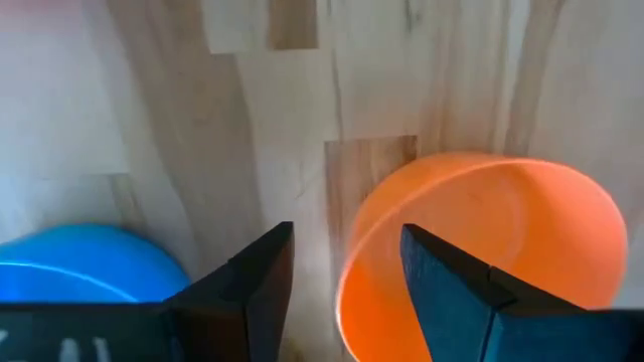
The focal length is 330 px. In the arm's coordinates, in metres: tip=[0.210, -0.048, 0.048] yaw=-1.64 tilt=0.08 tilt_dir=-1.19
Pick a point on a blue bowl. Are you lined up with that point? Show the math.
Blue bowl: pixel (82, 265)
Where the gripper would land: (337, 189)
Gap right in the image ≈ -0.104 m
Gap up in the image ≈ -0.016 m
Image right, in the arm's axes = (cos(yaw), sin(yaw)) = (cos(-1.64), sin(-1.64)) = (-0.069, -0.998)
Image up, in the arm's axes = (-sin(yaw), cos(yaw)) = (0.998, -0.069)
Move = gap right × image right + gap up × image up = -0.104 × (-0.069, -0.998) + (-0.016) × (0.998, -0.069) = (-0.009, 0.105) m
Target = tip + move = (0.210, -0.048) + (-0.009, 0.105) = (0.201, 0.057) m
Length of the move = √((-0.009)² + 0.105²) = 0.105 m
Lined up (within 0.02 m)? 0.105 ≥ 0.02, so no
